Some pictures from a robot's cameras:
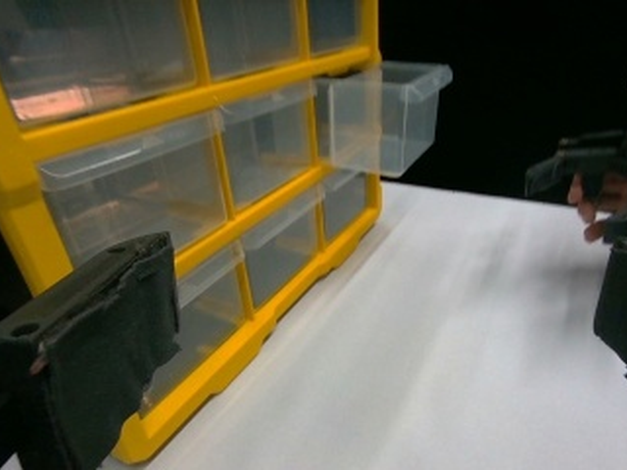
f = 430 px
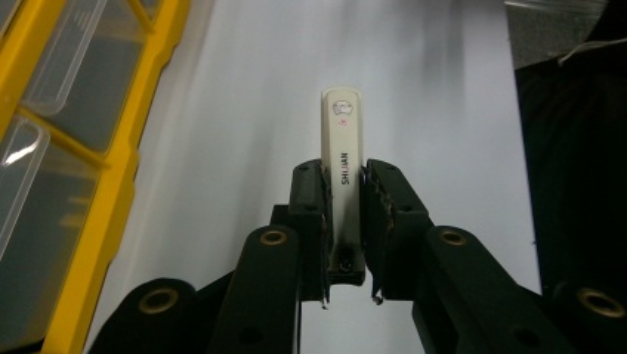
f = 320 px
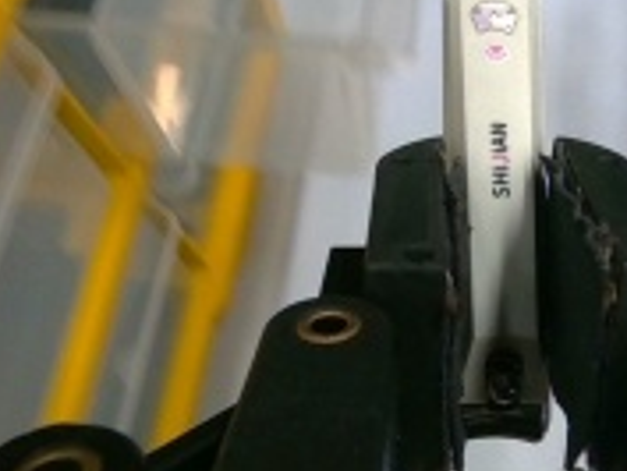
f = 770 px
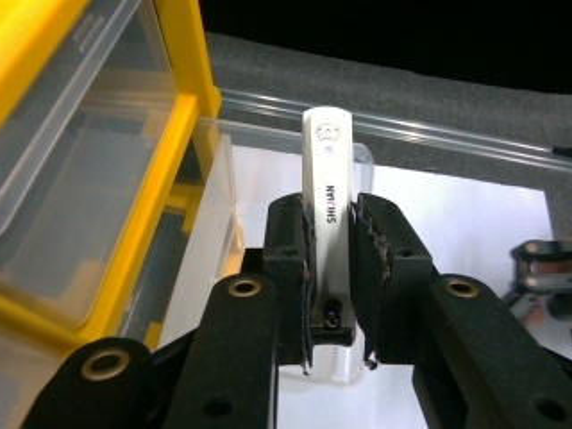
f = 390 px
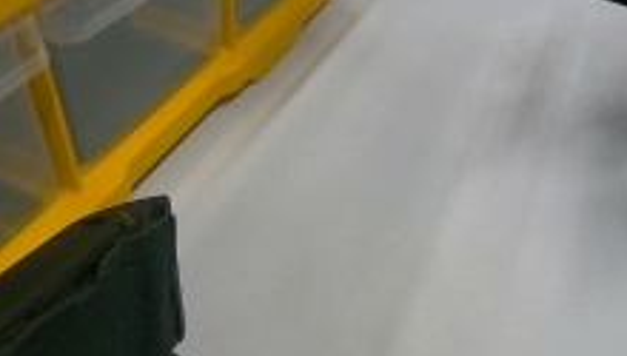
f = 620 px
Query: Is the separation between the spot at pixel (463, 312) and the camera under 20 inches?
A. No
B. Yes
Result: B
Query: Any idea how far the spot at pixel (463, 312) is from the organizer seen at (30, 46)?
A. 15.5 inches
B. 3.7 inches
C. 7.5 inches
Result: C
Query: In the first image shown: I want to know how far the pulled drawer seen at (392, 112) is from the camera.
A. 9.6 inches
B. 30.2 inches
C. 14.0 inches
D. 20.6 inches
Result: C
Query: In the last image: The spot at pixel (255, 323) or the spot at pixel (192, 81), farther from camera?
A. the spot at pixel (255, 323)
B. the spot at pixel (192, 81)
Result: B
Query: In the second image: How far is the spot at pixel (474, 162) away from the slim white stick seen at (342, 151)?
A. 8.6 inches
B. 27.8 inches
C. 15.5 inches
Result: A
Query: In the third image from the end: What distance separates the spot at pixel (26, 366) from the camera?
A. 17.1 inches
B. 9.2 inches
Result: B
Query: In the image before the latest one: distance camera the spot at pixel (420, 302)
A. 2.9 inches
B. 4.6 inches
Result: A
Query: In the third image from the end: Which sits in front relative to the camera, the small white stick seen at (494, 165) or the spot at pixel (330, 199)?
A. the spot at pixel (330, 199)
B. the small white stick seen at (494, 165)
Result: B
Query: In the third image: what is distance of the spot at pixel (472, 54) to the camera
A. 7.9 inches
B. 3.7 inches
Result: B
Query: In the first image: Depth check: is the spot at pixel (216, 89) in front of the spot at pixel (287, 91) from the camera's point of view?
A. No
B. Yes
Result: B
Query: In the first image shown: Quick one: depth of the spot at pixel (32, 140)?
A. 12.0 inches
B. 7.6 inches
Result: B
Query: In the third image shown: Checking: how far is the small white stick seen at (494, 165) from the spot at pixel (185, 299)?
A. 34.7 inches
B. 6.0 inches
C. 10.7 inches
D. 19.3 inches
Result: C
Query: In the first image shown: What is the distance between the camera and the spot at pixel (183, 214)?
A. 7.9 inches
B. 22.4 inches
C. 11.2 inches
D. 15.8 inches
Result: C
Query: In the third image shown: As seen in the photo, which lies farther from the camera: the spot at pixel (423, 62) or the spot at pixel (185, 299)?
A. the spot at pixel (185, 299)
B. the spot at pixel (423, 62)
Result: B
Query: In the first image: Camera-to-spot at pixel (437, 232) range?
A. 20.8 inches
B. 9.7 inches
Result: A
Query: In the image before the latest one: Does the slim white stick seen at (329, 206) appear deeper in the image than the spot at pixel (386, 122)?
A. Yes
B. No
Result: B
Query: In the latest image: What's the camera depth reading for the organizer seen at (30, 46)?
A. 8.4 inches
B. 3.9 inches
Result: A
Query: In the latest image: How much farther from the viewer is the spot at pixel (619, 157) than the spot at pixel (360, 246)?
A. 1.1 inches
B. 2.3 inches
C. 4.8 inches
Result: B
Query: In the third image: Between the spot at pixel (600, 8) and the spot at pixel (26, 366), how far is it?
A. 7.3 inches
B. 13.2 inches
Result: B
